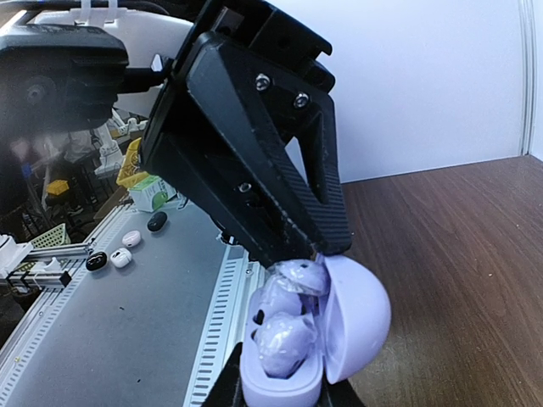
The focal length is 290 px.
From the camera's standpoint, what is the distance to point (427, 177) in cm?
60.9

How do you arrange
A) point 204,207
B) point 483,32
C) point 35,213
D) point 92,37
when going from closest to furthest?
point 92,37 < point 204,207 < point 483,32 < point 35,213

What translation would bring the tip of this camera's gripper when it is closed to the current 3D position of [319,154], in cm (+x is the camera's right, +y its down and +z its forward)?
(1.5, -7.2, 1.5)

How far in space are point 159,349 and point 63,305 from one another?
0.947ft

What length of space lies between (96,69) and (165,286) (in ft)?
1.481

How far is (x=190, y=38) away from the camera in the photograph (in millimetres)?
100

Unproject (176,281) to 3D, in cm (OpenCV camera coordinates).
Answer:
(-17.3, 13.8, 46.9)

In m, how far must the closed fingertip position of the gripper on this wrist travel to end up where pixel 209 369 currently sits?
0.276

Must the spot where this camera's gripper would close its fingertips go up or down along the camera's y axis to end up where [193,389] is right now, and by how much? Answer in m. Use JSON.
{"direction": "down", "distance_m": 0.168}

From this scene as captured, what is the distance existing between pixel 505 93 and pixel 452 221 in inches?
18.68

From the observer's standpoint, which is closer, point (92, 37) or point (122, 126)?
point (92, 37)

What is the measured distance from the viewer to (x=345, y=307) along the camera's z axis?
0.069 metres

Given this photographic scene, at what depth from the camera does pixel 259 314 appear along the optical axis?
0.080 m

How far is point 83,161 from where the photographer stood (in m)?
2.671

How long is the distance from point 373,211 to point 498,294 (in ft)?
0.948

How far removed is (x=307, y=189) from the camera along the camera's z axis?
0.087 metres

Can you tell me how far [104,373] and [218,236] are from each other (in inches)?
13.29

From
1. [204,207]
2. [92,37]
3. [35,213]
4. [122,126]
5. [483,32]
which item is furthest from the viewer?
[35,213]

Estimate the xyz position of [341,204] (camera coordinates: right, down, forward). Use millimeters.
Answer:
(22, 1, 95)

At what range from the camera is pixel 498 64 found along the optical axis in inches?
21.38

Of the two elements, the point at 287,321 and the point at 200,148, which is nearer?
the point at 287,321

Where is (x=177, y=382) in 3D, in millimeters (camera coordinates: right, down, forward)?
(-120, 223, 292)

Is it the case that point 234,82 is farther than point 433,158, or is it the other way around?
point 433,158

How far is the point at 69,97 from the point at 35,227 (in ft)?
10.440

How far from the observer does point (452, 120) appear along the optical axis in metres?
0.631

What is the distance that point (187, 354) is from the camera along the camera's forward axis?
33.0 centimetres

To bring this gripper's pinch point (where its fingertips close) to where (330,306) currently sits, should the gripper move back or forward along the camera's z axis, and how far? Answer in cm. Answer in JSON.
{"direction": "back", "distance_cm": 1.8}
